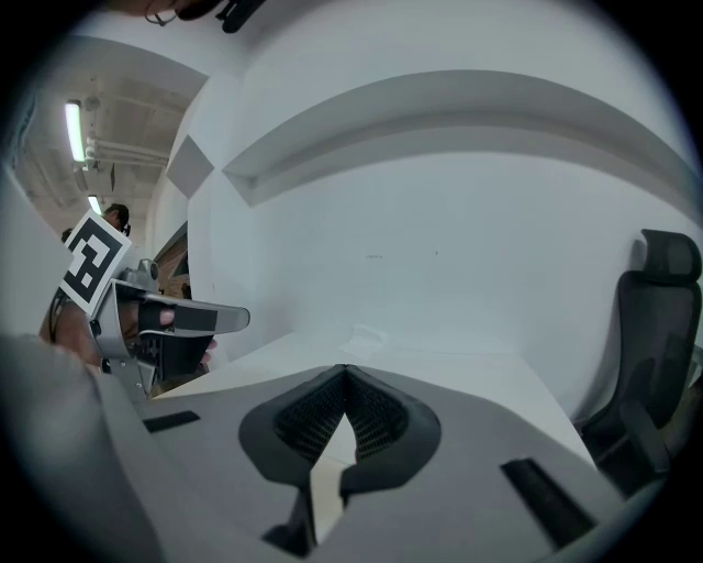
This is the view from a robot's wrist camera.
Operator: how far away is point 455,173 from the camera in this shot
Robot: 0.355 m
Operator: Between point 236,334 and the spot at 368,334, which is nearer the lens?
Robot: the spot at 368,334
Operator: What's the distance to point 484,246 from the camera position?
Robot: 0.352 m
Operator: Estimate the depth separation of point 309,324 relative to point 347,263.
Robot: 0.088 m
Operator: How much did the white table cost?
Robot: I can't tell the table's price from a photo.
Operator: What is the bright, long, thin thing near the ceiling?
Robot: It is a tube-style ceiling light.
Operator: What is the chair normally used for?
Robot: It is normally used for sitting on.
